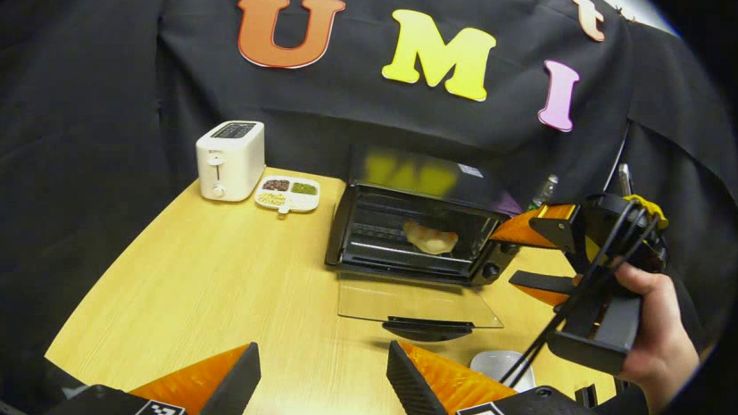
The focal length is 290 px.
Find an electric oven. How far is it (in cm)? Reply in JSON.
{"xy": [419, 231], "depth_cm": 48.1}
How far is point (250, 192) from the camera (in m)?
0.64
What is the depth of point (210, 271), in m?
0.45
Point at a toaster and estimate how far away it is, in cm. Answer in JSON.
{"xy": [230, 160], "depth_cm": 54.3}
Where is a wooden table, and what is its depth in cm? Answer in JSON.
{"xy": [228, 284], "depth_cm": 43.1}
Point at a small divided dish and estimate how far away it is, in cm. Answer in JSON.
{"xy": [287, 193], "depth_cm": 65.8}
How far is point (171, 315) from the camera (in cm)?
35.8
